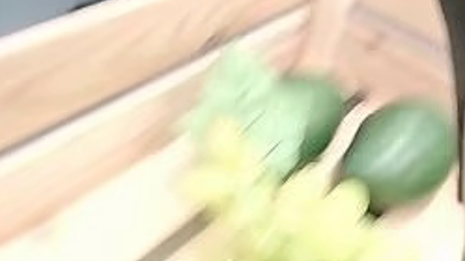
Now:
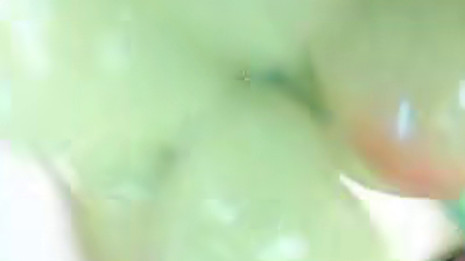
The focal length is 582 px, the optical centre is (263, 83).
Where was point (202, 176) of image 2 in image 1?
out of view
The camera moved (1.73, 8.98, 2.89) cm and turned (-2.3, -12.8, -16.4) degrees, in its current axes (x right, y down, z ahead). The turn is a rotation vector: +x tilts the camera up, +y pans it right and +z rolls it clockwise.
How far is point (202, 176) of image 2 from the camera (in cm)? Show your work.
Match in image 1: out of view, so can't triangulate
Estimated depth ~ 9.2 cm
